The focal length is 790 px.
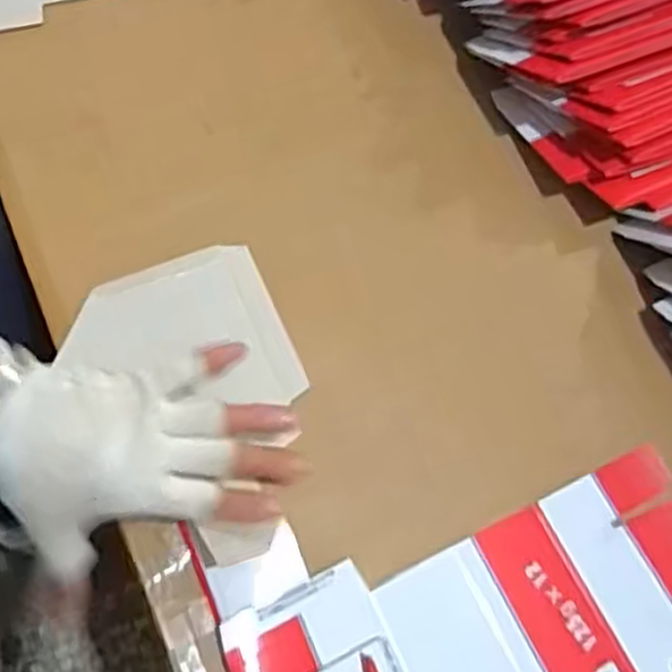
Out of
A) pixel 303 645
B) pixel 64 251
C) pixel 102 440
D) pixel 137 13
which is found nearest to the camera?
pixel 102 440

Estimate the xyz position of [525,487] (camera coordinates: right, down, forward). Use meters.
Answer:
(0.111, 0.087, 0.521)

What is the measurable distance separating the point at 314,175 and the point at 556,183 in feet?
0.603

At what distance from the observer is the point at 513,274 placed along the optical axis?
56.8 cm

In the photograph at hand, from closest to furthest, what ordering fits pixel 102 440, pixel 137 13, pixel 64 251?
1. pixel 102 440
2. pixel 64 251
3. pixel 137 13

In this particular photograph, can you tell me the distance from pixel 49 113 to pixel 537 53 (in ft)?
1.161

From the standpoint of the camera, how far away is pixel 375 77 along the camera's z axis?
0.602 meters

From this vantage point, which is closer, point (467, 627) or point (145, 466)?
point (145, 466)

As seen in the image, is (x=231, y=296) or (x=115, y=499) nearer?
(x=115, y=499)

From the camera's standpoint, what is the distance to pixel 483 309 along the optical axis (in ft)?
1.825

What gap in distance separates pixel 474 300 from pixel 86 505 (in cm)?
28.5

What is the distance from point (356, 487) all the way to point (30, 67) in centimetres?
37.9

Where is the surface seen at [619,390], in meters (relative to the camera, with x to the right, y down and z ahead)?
(0.181, 0.030, 0.557)

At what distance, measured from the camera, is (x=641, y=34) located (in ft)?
1.807

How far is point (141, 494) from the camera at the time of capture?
0.429 meters

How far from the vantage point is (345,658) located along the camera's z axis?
0.465 meters

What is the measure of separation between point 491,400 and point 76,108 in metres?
0.352

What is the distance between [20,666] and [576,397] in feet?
2.801

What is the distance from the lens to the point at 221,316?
514mm

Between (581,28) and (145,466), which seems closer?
(145,466)

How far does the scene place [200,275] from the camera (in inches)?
20.43

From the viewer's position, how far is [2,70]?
0.543 m

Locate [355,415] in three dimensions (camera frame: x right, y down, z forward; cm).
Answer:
(0.9, 4.7, 51.6)
